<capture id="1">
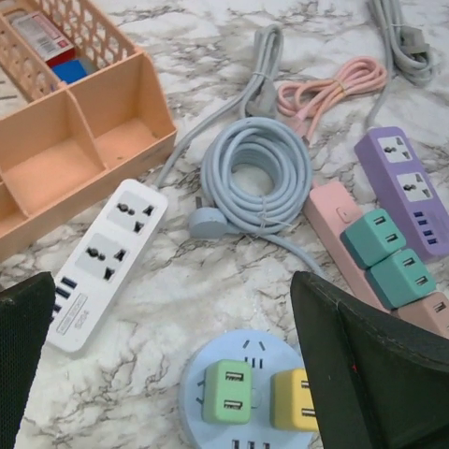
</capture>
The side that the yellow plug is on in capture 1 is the right.
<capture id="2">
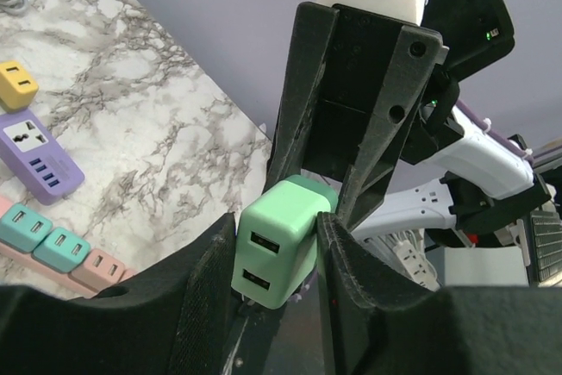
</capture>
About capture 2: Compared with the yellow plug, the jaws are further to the right in the image.
